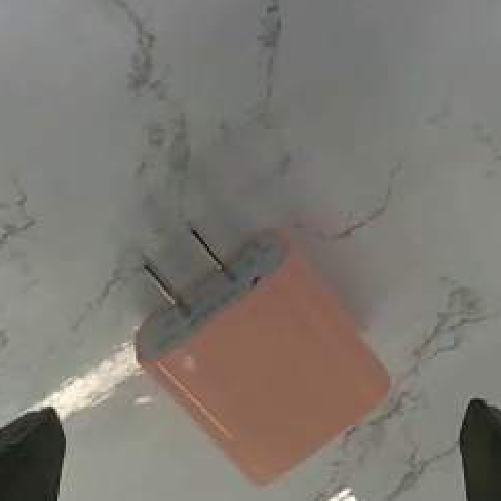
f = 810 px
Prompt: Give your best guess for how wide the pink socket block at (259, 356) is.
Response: about 41 mm

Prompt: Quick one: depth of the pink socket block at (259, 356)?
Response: about 171 mm

